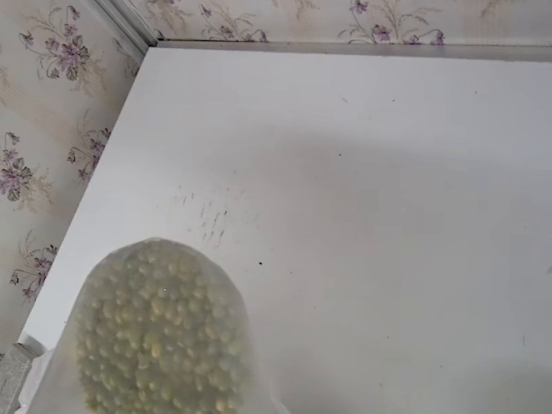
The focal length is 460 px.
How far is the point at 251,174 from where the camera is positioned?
630 mm

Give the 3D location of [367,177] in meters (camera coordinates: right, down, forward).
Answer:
(0.094, -0.029, 0.572)

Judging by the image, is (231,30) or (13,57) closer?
(13,57)

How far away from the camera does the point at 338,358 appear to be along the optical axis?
50.4 cm

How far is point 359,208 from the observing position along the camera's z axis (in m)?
0.560

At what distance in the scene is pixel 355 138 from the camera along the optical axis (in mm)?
596

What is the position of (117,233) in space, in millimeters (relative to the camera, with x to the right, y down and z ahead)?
(-244, 37, 680)

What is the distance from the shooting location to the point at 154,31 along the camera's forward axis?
828 mm

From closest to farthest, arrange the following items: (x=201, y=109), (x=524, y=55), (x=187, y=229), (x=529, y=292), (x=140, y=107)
(x=529, y=292) → (x=524, y=55) → (x=187, y=229) → (x=201, y=109) → (x=140, y=107)

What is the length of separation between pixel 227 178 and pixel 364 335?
0.260m

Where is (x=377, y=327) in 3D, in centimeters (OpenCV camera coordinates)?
(9.6, 11.5, 50.5)

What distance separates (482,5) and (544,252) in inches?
9.98

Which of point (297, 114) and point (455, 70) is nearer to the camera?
point (455, 70)

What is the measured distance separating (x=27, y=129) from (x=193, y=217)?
1.050 ft

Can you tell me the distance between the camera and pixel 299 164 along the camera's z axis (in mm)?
609

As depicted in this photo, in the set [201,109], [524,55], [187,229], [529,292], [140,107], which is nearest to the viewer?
[529,292]

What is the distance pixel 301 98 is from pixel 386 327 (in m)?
0.294

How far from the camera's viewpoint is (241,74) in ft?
2.308

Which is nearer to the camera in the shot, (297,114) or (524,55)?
(524,55)

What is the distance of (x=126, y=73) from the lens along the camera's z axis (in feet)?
2.761

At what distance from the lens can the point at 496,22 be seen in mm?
592

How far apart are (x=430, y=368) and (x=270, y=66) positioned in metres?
0.414

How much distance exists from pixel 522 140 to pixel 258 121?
0.938 ft
